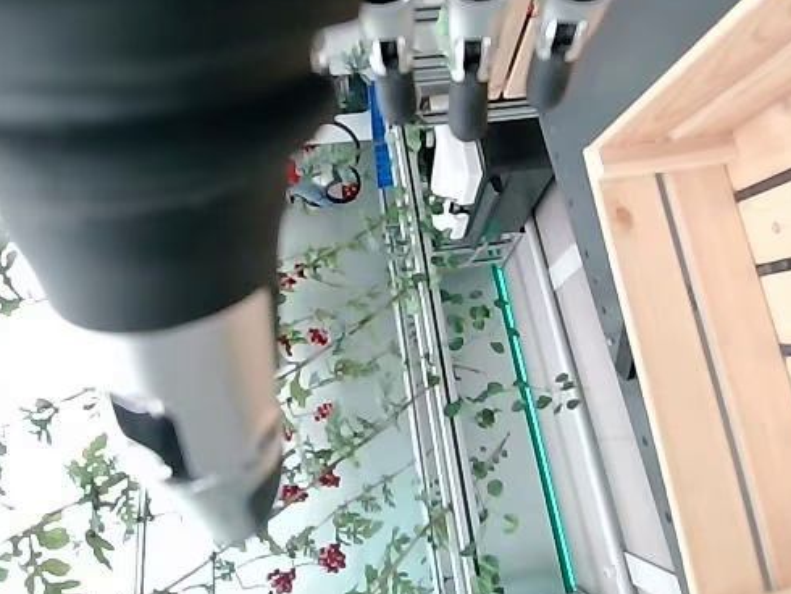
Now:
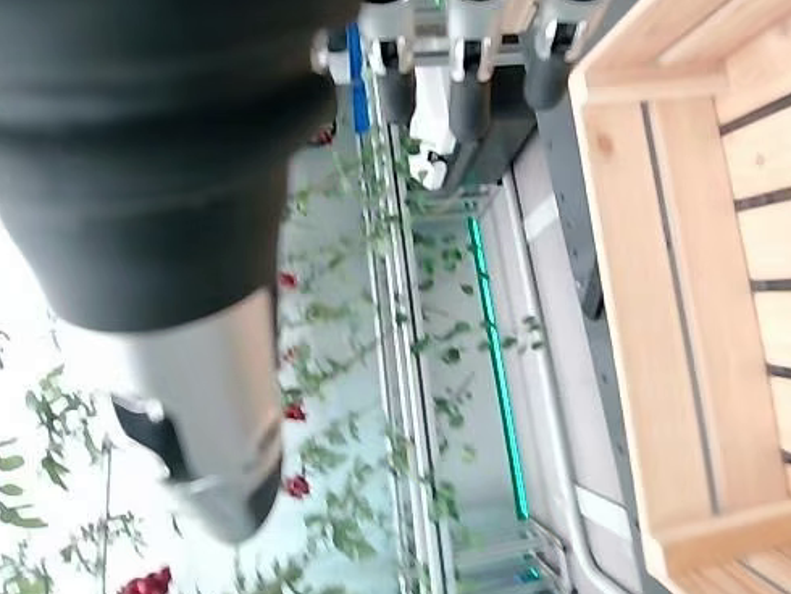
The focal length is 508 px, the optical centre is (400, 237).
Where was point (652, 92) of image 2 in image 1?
[666, 165]
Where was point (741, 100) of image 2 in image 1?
[753, 169]
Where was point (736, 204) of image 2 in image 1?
[758, 268]
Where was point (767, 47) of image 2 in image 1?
[772, 122]
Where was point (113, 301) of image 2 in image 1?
on the gripper
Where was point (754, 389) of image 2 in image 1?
out of view
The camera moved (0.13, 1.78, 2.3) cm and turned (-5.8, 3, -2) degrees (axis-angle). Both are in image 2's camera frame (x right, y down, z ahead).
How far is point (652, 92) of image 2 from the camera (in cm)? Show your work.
In image 1: (666, 165)
Lens distortion: small
Without the rotation = (666, 165) rotated by (5.8, -3, 2) degrees = (641, 123)
Disparity in y = 123 − 92 = 31 px
Pixels from centre = 123 − 237 = -114 px
Depth = (focal length × move down − pixels from centre × move ahead) ÷ disparity = (508 × 1.78 − (-114) × 2.3) ÷ 31 = (904.24 − (-262.2)) ÷ 31 = 1166.44 ÷ 31 = 37.6 cm
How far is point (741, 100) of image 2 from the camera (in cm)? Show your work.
In image 1: (753, 169)
Lens distortion: small
Without the rotation = (753, 169) rotated by (5.8, -3, 2) degrees = (724, 131)
Disparity in y = 131 − 100 = 31 px
Pixels from centre = 131 − 237 = -106 px
Depth = (focal length × move down − pixels from centre × move ahead) ÷ disparity = (508 × 1.78 − (-106) × 2.3) ÷ 31 = (904.24 − (-243.8)) ÷ 31 = 1148.04 ÷ 31 = 37.0 cm
